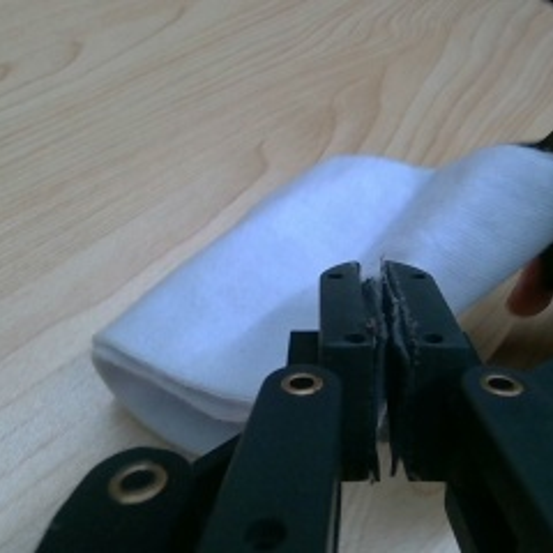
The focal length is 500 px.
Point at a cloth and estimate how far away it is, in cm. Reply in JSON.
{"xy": [464, 220], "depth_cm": 12.7}
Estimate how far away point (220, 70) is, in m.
0.240
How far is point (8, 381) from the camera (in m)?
0.136
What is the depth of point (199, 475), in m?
0.063
